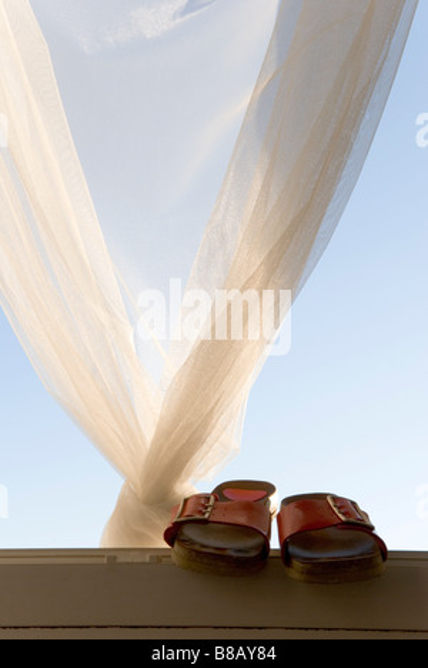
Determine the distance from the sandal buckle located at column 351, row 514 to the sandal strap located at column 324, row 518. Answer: around 3.0 cm
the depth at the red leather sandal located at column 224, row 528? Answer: around 87.5 cm
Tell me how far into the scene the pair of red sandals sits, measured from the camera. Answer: around 86.3 cm
